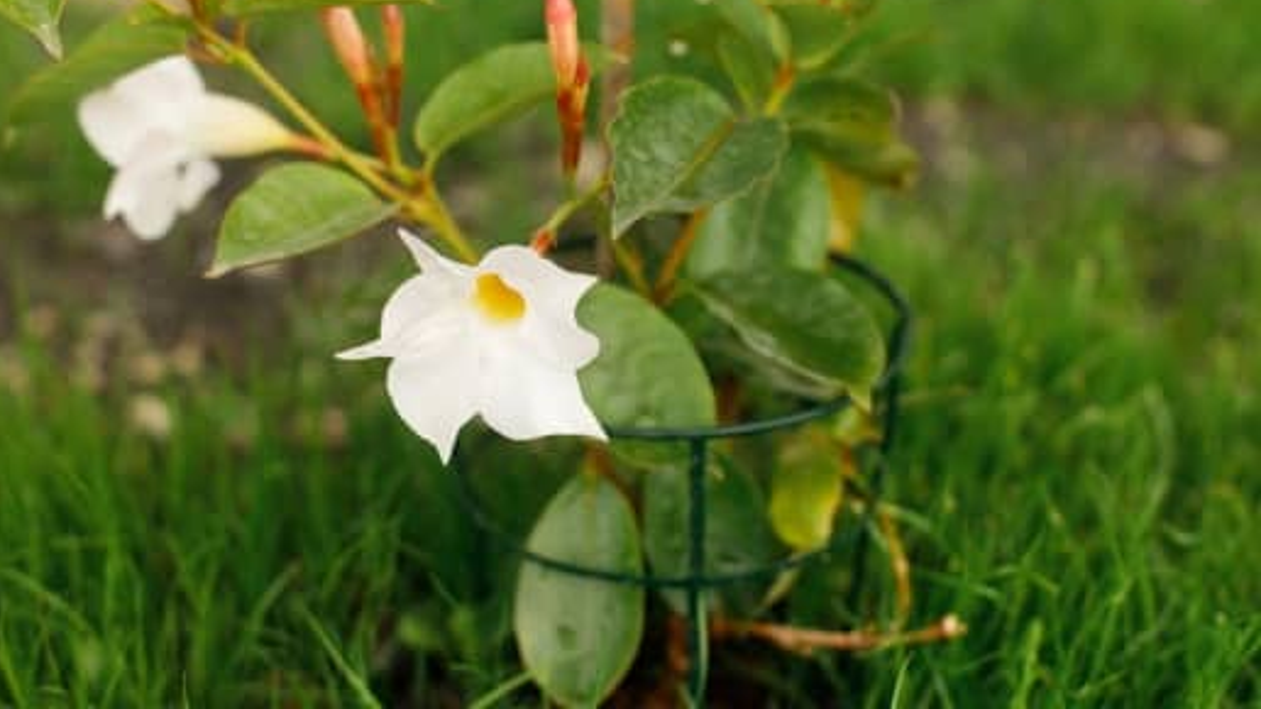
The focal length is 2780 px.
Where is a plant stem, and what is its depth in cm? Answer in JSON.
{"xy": [837, 636], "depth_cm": 95.0}
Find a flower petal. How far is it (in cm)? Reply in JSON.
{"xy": [533, 399], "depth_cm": 79.2}
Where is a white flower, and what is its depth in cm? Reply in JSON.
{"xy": [487, 348], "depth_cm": 80.0}
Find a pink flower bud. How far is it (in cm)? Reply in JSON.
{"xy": [560, 25], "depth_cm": 80.4}
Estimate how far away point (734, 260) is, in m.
0.937
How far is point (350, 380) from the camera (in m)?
1.223
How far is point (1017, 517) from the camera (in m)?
1.047
